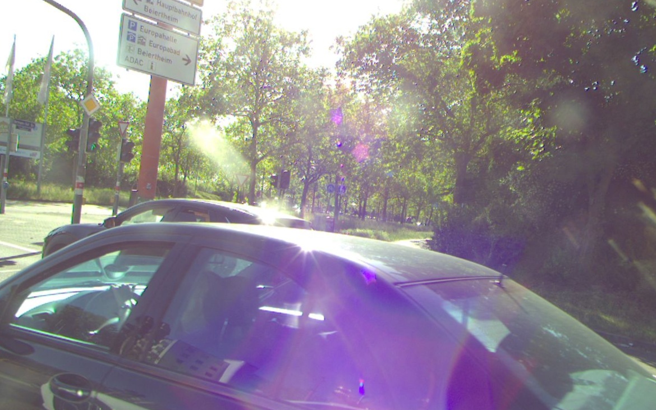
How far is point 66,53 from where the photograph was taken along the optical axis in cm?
4063

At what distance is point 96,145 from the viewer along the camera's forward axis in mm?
13567

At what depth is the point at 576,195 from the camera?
17.4m

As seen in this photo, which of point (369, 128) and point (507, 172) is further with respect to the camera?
point (369, 128)

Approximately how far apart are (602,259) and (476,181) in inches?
764

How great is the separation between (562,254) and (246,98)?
2327 centimetres

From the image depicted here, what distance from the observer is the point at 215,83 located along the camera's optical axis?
34.8 meters

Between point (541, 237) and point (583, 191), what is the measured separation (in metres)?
2.06

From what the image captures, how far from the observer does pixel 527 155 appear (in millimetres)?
14983

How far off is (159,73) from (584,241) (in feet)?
37.7

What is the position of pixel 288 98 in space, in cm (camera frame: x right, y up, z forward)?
(-237, 623, 3380)

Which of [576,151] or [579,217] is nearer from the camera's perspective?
[576,151]

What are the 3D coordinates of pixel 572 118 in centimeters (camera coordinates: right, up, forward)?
(527, 179, 1186)

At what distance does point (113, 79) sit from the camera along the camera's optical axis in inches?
1608

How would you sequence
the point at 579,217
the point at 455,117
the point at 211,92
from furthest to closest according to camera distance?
the point at 211,92
the point at 455,117
the point at 579,217

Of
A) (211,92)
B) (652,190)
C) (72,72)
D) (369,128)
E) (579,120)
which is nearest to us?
(579,120)

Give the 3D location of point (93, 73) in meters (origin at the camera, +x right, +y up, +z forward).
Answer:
(-16.79, 9.08, 40.59)

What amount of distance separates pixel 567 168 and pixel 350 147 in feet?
64.6

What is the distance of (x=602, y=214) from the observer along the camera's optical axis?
43.7ft

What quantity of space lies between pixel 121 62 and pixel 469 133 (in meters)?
19.5

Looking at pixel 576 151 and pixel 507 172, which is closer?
pixel 576 151

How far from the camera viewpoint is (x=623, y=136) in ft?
38.1

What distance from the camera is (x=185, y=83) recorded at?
1379 cm
